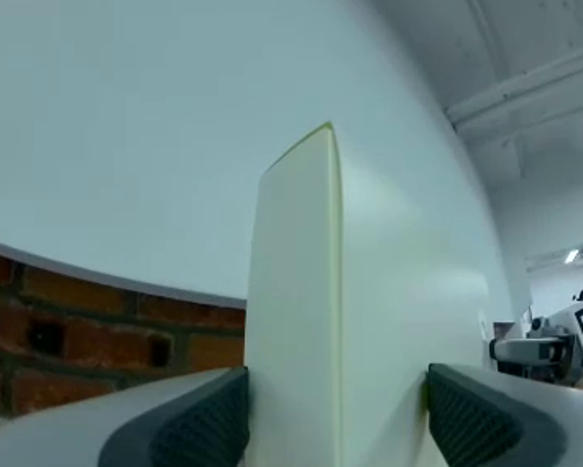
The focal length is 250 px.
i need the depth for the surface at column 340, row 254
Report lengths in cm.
7.6 cm

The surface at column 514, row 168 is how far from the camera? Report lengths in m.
2.182 m

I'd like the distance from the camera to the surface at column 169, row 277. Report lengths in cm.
15.7 cm

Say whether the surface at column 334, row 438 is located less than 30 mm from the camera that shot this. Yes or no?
no

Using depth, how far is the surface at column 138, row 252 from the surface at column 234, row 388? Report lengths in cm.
11.2 cm

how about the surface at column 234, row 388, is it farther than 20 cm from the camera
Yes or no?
no

